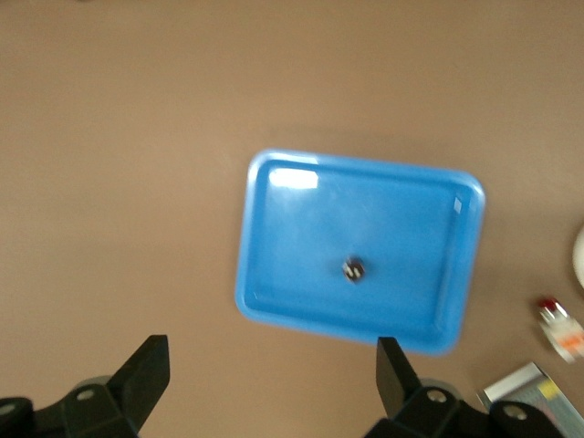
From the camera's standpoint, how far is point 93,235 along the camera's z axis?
61.7 centimetres

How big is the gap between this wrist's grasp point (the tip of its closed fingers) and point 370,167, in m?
0.384

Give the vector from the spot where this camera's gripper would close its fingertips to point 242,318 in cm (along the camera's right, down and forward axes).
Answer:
(-7.7, 9.7, 42.3)

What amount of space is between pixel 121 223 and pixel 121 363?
0.839 ft

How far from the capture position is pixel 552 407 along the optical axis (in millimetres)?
483

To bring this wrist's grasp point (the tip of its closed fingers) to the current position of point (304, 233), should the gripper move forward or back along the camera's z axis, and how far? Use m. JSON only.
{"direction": "forward", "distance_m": 0.390}

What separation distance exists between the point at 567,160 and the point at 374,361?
1.324ft

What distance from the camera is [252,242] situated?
21.85 inches

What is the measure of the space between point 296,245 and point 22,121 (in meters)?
0.531

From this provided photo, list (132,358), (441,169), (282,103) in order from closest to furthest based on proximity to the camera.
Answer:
(132,358)
(441,169)
(282,103)

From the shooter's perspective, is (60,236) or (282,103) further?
(60,236)

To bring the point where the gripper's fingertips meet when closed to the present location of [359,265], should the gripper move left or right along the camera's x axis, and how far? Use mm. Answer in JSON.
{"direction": "right", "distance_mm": 104}

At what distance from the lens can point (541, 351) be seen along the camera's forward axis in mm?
516

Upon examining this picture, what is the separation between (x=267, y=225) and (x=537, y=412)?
48.1 cm

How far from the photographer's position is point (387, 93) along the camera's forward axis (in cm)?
51.6

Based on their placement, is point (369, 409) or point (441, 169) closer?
point (441, 169)

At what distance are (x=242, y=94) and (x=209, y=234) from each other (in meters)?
0.230

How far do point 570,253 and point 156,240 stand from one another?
24.97 inches

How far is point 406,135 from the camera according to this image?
0.518 metres

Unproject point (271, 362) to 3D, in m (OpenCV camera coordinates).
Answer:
(-0.039, 0.232, 0.586)

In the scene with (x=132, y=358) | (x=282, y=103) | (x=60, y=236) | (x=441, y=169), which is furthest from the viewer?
(x=60, y=236)

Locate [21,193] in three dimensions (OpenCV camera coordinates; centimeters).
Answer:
(-49.3, -5.2, 63.2)

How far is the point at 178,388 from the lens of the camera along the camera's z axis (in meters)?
0.619

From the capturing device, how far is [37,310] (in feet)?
2.135

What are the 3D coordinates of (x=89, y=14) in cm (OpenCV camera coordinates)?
(-33.8, -34.4, 57.8)

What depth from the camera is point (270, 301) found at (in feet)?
1.878
